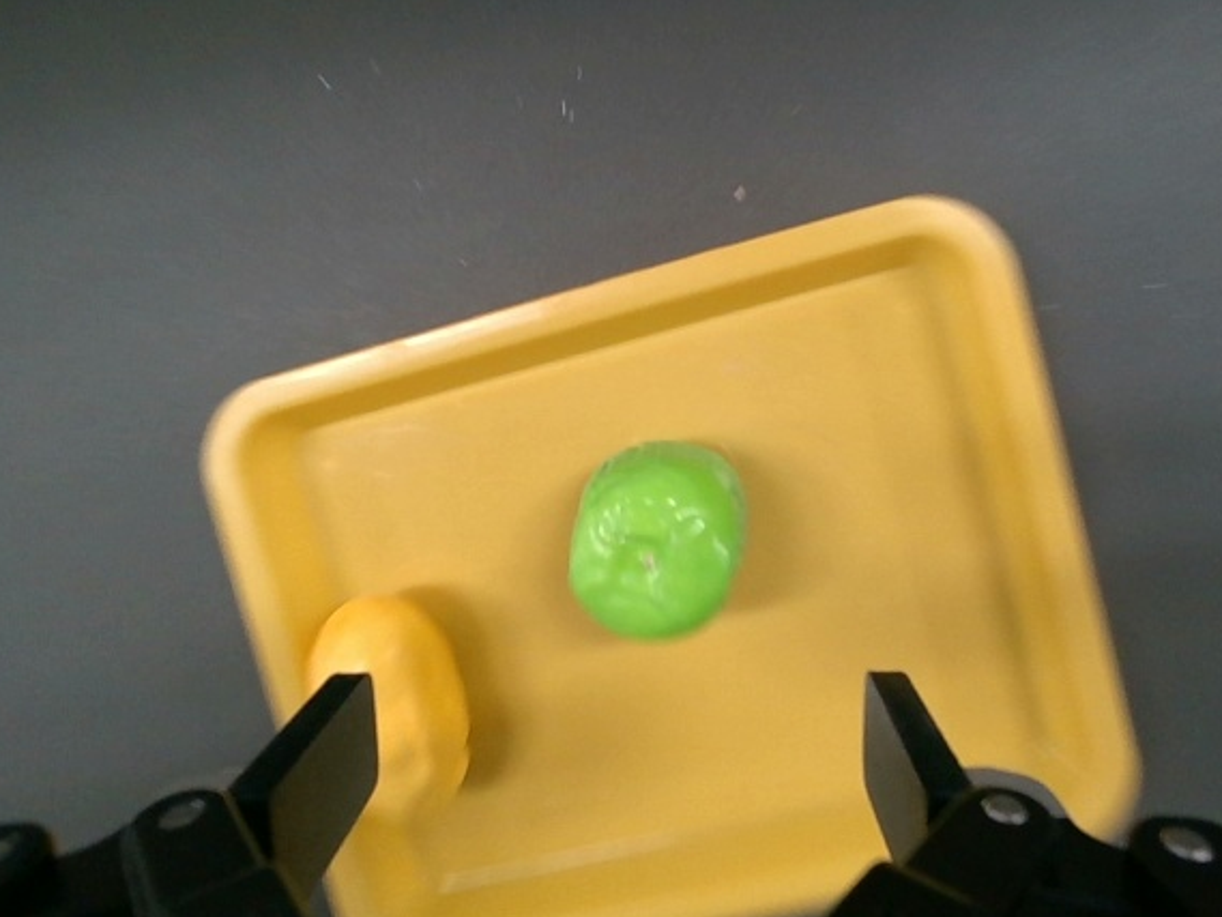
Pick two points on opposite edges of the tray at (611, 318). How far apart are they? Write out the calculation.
Physical size ≈ 32.9 cm
Edge pixels: (273, 706), (1073, 500)
Size in pixels = √((1073 − 273)² + (706 − 500)²) = 826 px
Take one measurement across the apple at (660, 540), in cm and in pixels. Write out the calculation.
Physical size ≈ 5.9 cm
Edge pixels: (576, 523), (742, 557)
Size in pixels = √((742 − 576)² + (557 − 523)²) = 169 px
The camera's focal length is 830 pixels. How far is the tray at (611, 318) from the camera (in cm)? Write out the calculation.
Distance from the camera = focal length × physical size / size in pixels = 830 × 32.9 / 826 = 33.1 cm
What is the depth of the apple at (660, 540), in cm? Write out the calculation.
Distance from the camera = focal length × physical size / size in pixels = 830 × 5.9 / 169 = 29.0 cm
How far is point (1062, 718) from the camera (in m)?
0.332
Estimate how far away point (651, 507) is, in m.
0.285
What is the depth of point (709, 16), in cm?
33.5
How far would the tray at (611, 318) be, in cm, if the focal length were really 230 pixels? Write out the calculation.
Distance from the camera = focal length × physical size / size in pixels = 230 × 32.9 / 826 = 9.2 cm
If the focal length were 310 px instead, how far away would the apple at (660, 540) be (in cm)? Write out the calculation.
Distance from the camera = focal length × physical size / size in pixels = 310 × 5.9 / 169 = 10.8 cm
